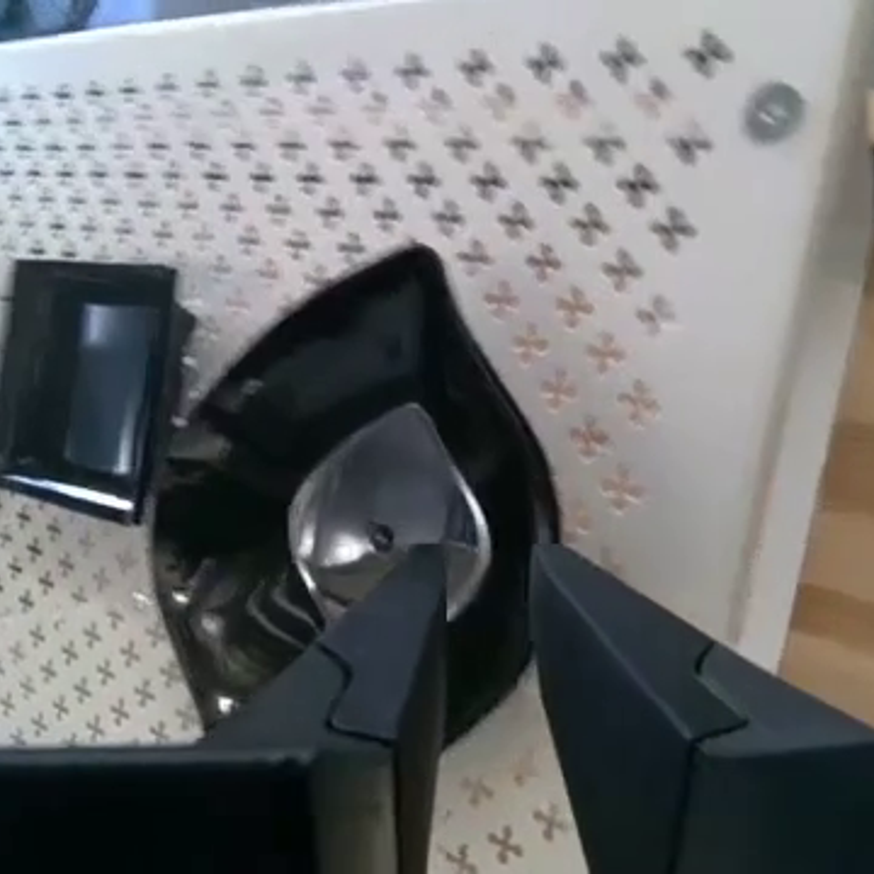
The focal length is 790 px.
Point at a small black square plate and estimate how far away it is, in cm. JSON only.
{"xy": [98, 319], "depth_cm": 20.1}
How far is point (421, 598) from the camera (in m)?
0.085
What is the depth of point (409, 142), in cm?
16.9
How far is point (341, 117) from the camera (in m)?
0.179
